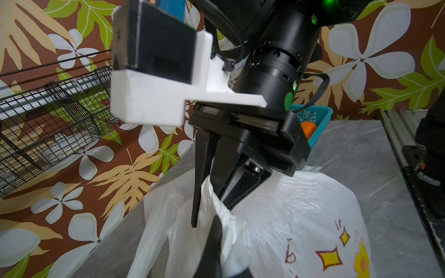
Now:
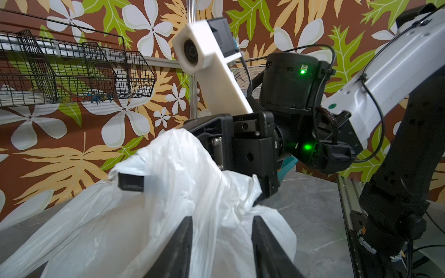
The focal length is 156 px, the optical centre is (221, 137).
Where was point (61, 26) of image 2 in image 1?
[71, 62]
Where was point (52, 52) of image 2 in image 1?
[76, 90]
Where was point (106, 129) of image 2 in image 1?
[141, 139]
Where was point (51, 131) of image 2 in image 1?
[102, 157]
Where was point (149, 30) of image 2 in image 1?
hidden
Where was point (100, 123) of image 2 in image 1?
[135, 136]
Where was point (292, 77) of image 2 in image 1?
moved
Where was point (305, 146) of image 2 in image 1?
moved
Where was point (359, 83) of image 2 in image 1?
moved
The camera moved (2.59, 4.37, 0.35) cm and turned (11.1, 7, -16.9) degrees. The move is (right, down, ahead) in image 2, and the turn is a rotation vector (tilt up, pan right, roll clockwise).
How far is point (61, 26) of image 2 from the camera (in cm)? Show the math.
Same point in image 1: (71, 62)
Lens distortion: small, but non-square pixels can throw off triangulation
Depth ≈ 40.4 cm
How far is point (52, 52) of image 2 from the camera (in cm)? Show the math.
Same point in image 1: (76, 90)
Lens distortion: small, but non-square pixels can throw off triangulation
Depth ≈ 37.9 cm
